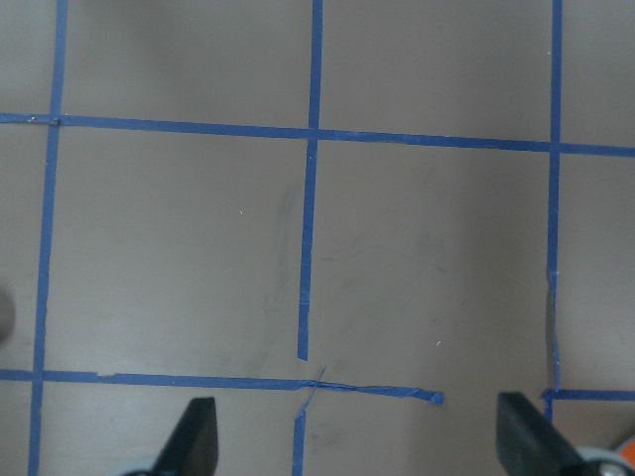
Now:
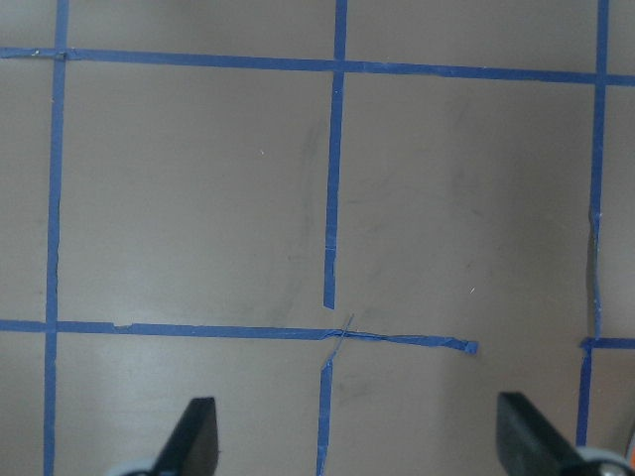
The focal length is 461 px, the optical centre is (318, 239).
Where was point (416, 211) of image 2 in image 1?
[384, 268]
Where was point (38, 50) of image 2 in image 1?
[34, 116]
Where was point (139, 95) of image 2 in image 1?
[127, 159]
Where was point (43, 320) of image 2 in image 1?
[30, 369]
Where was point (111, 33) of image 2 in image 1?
[103, 102]
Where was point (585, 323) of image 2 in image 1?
[545, 376]
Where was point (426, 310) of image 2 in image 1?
[394, 362]
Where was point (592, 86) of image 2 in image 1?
[547, 154]
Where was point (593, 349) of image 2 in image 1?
[554, 400]
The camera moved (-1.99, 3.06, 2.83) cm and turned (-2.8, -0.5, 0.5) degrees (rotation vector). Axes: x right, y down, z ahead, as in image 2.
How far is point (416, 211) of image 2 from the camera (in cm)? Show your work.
Match in image 1: (384, 268)
Lens distortion: small
Corrected for the turn = (384, 268) rotated by (2.8, 0.5, -0.5) degrees = (388, 245)
Shift in y = 245 - 211 = 34 px
Pixels from centre = 245 - 239 = 6 px
Depth = (focal length × move down - pixels from centre × move ahead) / shift = (461 × 3.06 - 6 × 2.83) / 34 = (1410.66 - 16.98) / 34 = 1393.68 / 34 = 41.0 cm
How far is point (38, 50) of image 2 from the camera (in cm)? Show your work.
Match in image 1: (34, 116)
Lens distortion: small
Corrected for the turn = (34, 116) rotated by (2.8, 0.5, -0.5) degrees = (34, 95)
Shift in y = 95 - 50 = 45 px
Pixels from centre = 95 - 239 = -144 px
Depth = (focal length × move down - pixels from centre × move ahead) / shift = (461 × 3.06 - (-144) × 2.83) / 45 = (1410.66 - (-407.52)) / 45 = 1818.18 / 45 = 40.4 cm
